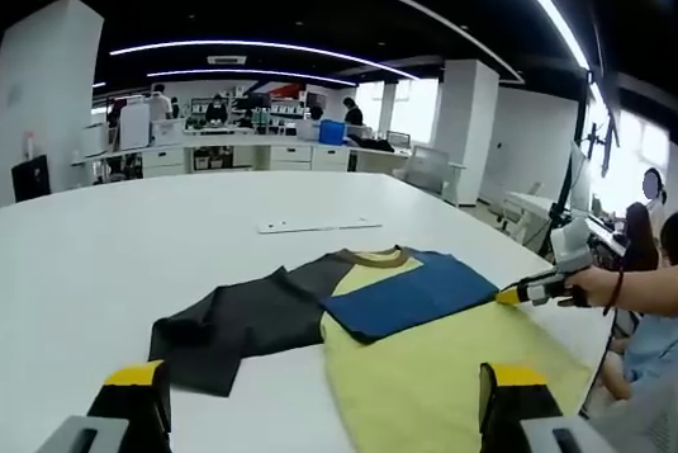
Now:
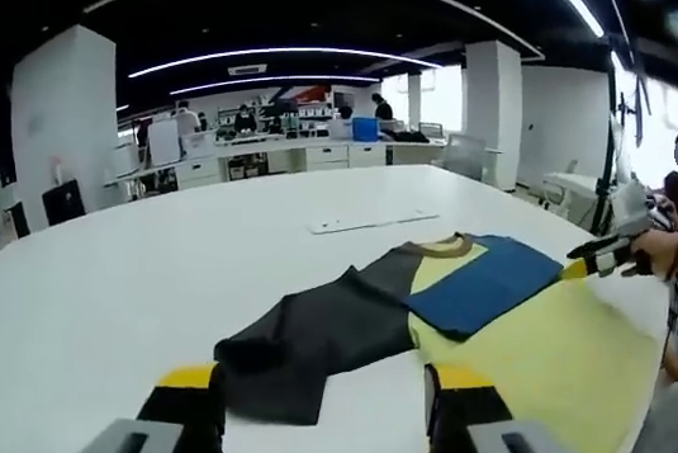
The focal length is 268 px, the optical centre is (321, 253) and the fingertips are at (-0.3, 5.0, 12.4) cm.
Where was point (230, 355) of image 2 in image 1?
[165, 332]
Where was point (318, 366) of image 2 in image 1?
[236, 348]
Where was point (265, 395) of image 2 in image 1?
[190, 368]
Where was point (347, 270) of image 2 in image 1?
[277, 270]
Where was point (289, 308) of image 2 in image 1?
[220, 298]
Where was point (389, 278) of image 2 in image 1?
[315, 280]
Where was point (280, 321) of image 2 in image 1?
[211, 308]
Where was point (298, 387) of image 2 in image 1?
[217, 364]
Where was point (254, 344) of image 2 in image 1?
[186, 325]
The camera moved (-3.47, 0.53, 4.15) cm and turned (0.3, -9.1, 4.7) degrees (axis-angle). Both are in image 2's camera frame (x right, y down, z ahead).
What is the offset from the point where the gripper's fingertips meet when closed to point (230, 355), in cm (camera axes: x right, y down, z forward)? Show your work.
In image 1: (165, 332)
Lens distortion: too large to triangulate
Estimated depth ≈ 21.9 cm
Right of the camera ≈ -8.2 cm
Down from the camera ≈ 9.2 cm
From the fingertips = (right, down, depth) − fingertips = (-8.2, 9.2, 21.9) − (-0.3, 5.0, 12.4) = (-7.9, 4.2, 9.5) cm
Is that point where the fingertips would close? no
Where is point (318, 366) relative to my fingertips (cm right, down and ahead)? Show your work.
In image 1: (236, 348)
Lens distortion: too large to triangulate
Estimated depth ≈ 22.5 cm
Right of the camera ≈ -0.2 cm
Down from the camera ≈ 10.1 cm
From the fingertips = (right, down, depth) − fingertips = (-0.2, 10.1, 22.5) − (-0.3, 5.0, 12.4) = (0.1, 5.1, 10.1) cm
Is that point where the fingertips would close? no
